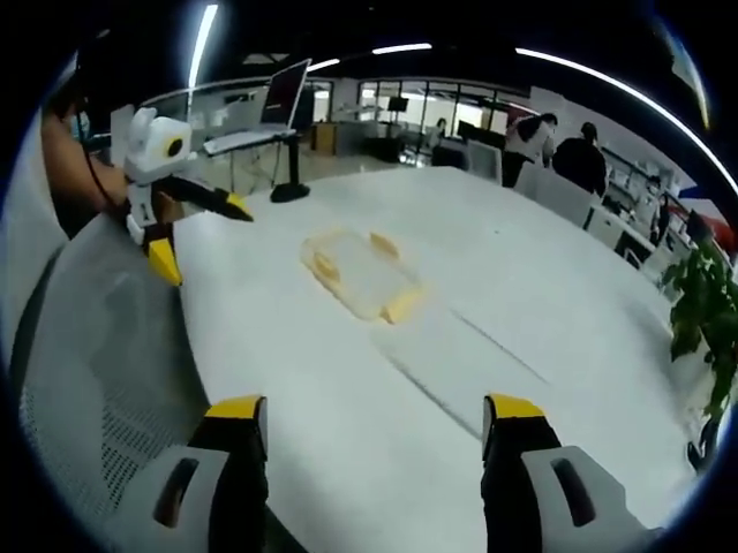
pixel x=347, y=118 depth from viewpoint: 442.1 centimetres
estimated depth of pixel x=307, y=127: 421.9 centimetres
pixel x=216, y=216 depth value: 46.1 centimetres
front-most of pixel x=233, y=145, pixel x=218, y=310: pixel x=218, y=310
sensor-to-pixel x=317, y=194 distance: 57.8 centimetres
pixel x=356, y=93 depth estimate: 445.9 centimetres
